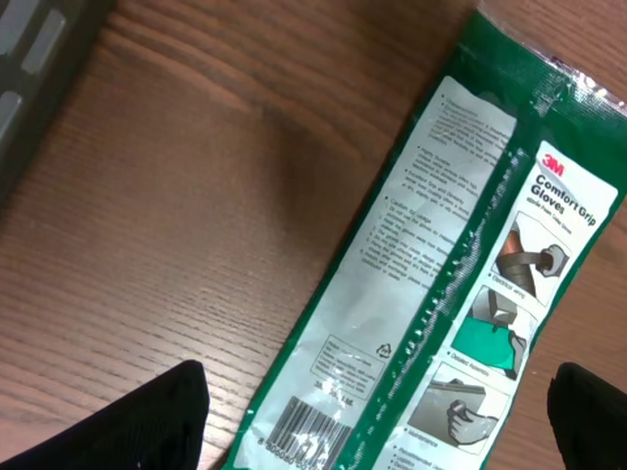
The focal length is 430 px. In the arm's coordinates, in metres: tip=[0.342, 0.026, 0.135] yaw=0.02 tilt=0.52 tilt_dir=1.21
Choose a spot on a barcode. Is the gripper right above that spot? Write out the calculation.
Barcode: pixel (310, 436)
Where the gripper would land: (320, 305)
Offset right in the image ≈ -0.005 m
Offset up in the image ≈ -0.068 m
Image right, in the arm's axes = (cos(yaw), sin(yaw)) = (cos(0.02), sin(0.02)) = (1.000, 0.020)
Image up, in the arm's axes = (-sin(yaw), cos(yaw)) = (-0.020, 1.000)
Move = offset right × image right + offset up × image up = -0.005 × (1.000, 0.020) + (-0.068) × (-0.020, 1.000) = (-0.004, -0.068) m
Goal = tip + move = (0.342, 0.026) + (-0.004, -0.068) = (0.338, -0.042) m
Distance to move = √((-0.004)² + (-0.068)²) = 0.068 m
Lined up (within 0.02 m)? 0.068 ≥ 0.02, so no
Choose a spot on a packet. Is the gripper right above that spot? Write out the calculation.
Packet: pixel (521, 152)
Where the gripper would land: (320, 305)
Offset right in the image ≈ 0.113 m
Offset up in the image ≈ 0.087 m
Image right, in the arm's axes = (cos(yaw), sin(yaw)) = (cos(0.02), sin(0.02)) = (1.000, 0.020)
Image up, in the arm's axes = (-sin(yaw), cos(yaw)) = (-0.020, 1.000)
Move = offset right × image right + offset up × image up = 0.113 × (1.000, 0.020) + 0.087 × (-0.020, 1.000) = (0.111, 0.089) m
Goal = tip + move = (0.342, 0.026) + (0.111, 0.089) = (0.453, 0.115) m
Distance to move = √(0.111² + 0.089²) = 0.142 m
Lined up (within 0.02 m)? 0.142 ≥ 0.02, so no
